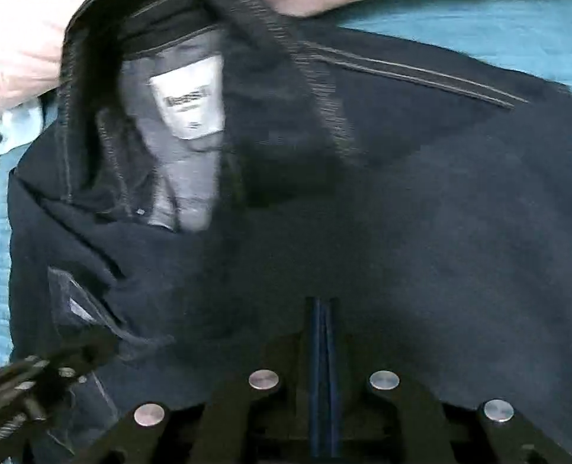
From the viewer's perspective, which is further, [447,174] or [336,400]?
[447,174]

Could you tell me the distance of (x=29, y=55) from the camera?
23.0 centimetres

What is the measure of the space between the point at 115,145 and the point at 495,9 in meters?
0.272

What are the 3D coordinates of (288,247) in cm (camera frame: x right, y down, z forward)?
(0.1, 0.8, 18.0)

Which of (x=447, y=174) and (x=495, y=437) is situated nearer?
(x=495, y=437)

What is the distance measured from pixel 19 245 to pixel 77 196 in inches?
4.05

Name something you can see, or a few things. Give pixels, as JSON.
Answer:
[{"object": "white label", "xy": [188, 102]}, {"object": "dark jeans", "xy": [434, 216]}]

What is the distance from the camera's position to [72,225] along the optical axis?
0.799 feet

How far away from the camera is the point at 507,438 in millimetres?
55

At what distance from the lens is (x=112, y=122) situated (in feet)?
0.748

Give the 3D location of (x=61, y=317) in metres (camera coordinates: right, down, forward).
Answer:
(-0.175, 0.066, 0.239)

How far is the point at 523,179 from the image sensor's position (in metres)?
0.153

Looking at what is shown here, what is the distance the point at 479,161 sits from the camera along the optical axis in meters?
0.161

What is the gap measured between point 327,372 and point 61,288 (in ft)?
0.779

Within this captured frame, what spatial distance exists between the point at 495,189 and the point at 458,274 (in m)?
0.046

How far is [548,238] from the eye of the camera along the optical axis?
147 mm

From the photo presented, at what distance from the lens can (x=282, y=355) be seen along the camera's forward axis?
0.306 ft

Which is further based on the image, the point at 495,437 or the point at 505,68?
the point at 505,68
